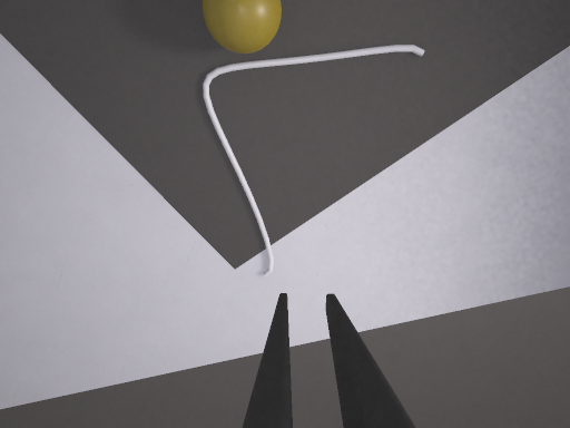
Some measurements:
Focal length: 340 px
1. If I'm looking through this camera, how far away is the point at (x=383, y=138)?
That's 12.7 in.
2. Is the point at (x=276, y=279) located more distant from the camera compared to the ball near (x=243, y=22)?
Yes
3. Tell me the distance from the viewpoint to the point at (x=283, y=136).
Looks like 12.5 in.
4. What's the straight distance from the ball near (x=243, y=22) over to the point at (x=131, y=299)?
I get 12.4 in.
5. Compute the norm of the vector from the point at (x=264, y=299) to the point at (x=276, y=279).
The distance is about 1.3 in.
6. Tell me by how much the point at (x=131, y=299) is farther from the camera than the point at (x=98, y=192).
Around 2.3 in, I think.
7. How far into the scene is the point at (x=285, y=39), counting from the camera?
Looks like 11.1 in.
